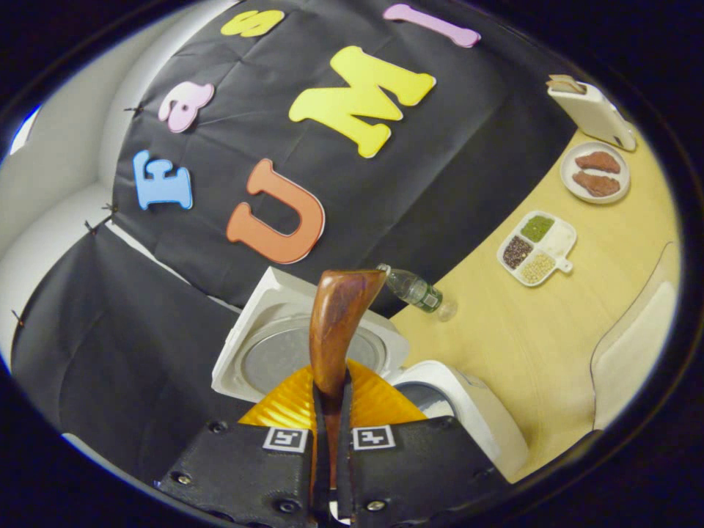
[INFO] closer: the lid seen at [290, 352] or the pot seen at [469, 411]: the pot
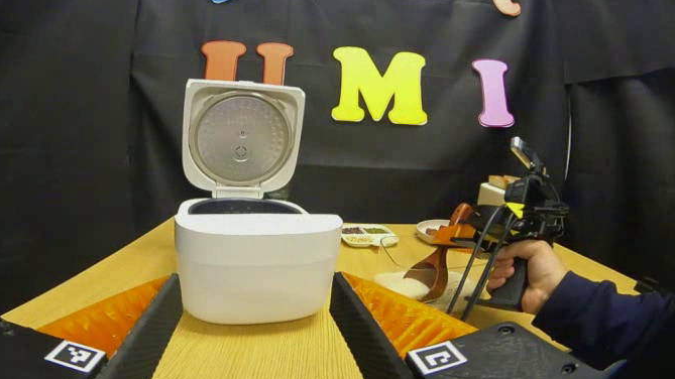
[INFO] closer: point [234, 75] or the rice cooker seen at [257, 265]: the rice cooker seen at [257, 265]
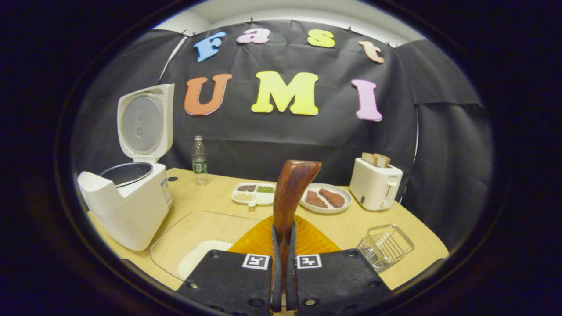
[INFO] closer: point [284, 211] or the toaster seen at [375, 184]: point [284, 211]
